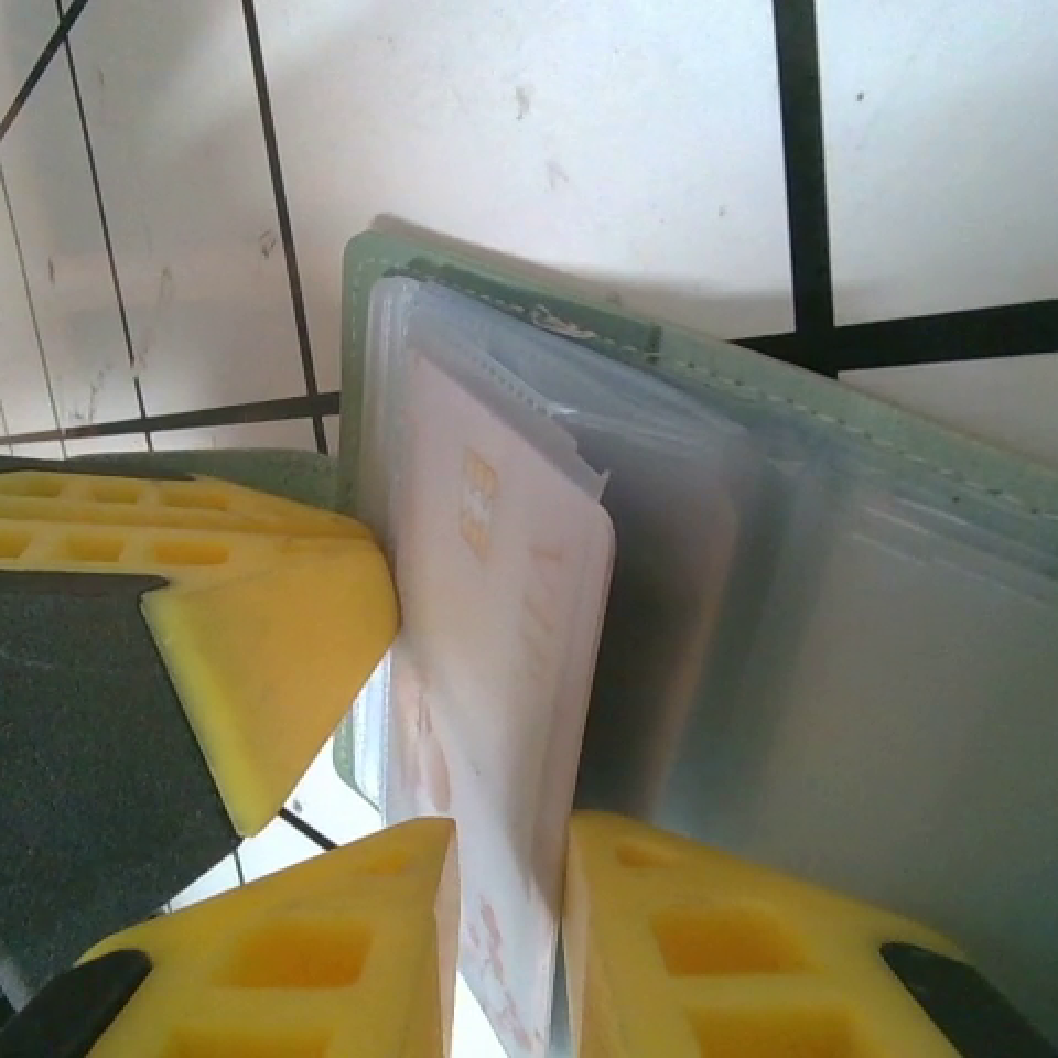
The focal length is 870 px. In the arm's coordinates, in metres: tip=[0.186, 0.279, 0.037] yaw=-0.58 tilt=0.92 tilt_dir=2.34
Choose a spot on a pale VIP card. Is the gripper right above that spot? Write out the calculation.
Pale VIP card: pixel (501, 534)
Going straight down, the gripper lands at: (644, 790)
Error right in the image ≈ -0.012 m
Error up in the image ≈ 0.031 m
Image right, in the arm's axes = (cos(yaw), sin(yaw)) = (cos(-0.58), sin(-0.58)) = (0.836, -0.548)
Image up, in the arm's axes = (-sin(yaw), cos(yaw)) = (0.548, 0.836)
Move = error right · image right + error up · image up = -0.012 · (0.836, -0.548) + 0.031 · (0.548, 0.836) = (0.007, 0.032) m
Goal = tip + move = (0.186, 0.279) + (0.007, 0.032) = (0.193, 0.311) m
Length of the move = √(0.007² + 0.032²) = 0.033 m
Lined up (within 0.02 m)? 0.033 ≥ 0.02, so no
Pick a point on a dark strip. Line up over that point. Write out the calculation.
Dark strip: pixel (320, 441)
Going straight down, the gripper lands at: (644, 790)
Error right in the image ≈ -0.081 m
Error up in the image ≈ 0.032 m
Image right, in the arm's axes = (cos(yaw), sin(yaw)) = (cos(-0.58), sin(-0.58)) = (0.836, -0.548)
Image up, in the arm's axes = (-sin(yaw), cos(yaw)) = (0.548, 0.836)
Move = error right · image right + error up · image up = -0.081 · (0.836, -0.548) + 0.032 · (0.548, 0.836) = (-0.050, 0.071) m
Goal = tip + move = (0.186, 0.279) + (-0.050, 0.071) = (0.136, 0.350) m
Length of the move = √((-0.050)² + 0.071²) = 0.087 m
Lined up before the move (within 0.02 m)? 0.087 ≥ 0.02, so no
